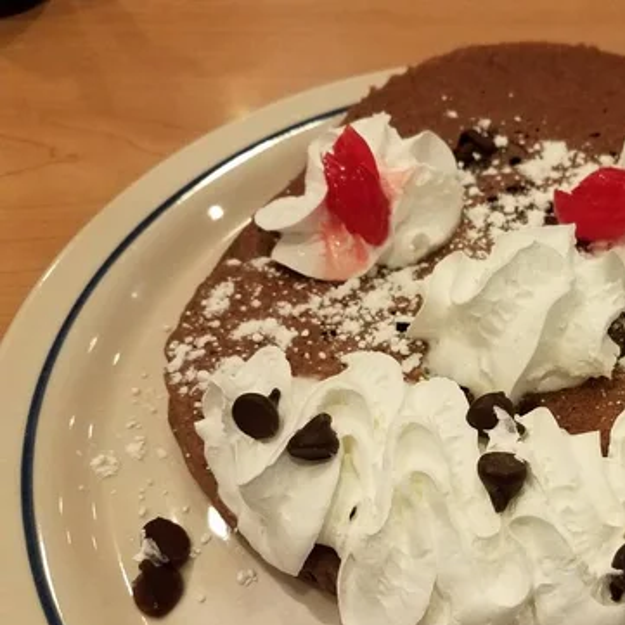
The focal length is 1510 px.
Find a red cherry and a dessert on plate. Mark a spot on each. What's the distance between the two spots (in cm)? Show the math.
Red cherry: at (357, 189), depth ≈ 34.1 cm
Dessert on plate: at (541, 360), depth ≈ 32.4 cm
Difference across the image ≈ 5.7 cm
Depth difference = 34.1 − 32.4 = 1.7 cm
Distance = √(difference across the image² + depth difference²) = √(5.7² + 1.7²) = 5.9 cm
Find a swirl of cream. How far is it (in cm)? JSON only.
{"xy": [556, 509], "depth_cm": 30.1}
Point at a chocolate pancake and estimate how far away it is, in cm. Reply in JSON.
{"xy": [520, 127], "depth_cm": 37.4}
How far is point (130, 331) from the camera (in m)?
0.362
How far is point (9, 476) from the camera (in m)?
0.330
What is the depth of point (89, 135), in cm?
41.4
